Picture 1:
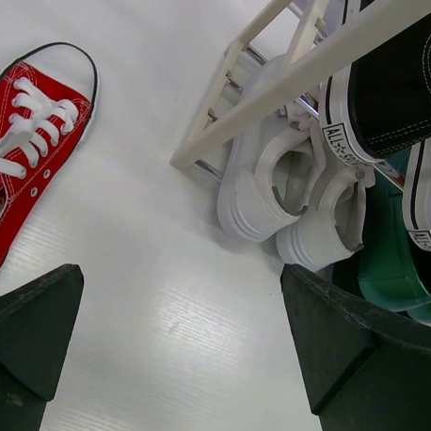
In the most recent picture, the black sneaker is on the right.
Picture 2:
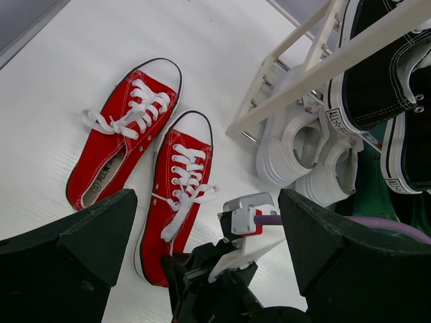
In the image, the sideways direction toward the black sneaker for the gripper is right.
